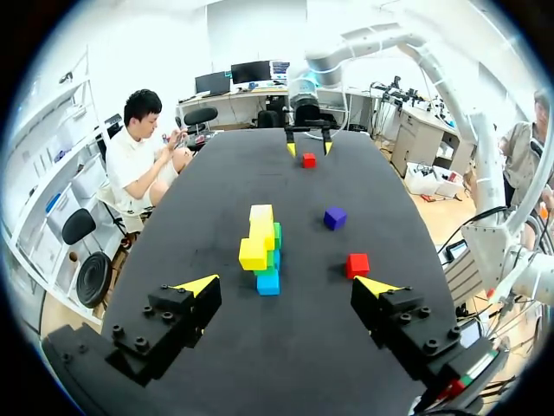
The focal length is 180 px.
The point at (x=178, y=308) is 0.203 meters above the table.
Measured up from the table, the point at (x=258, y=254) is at 0.088 meters.
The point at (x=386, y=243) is 0.000 meters above the table.
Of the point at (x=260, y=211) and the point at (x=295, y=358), the point at (x=260, y=211) is higher.
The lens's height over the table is 0.274 meters.
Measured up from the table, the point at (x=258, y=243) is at 0.089 meters.
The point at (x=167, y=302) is 0.205 meters above the table.
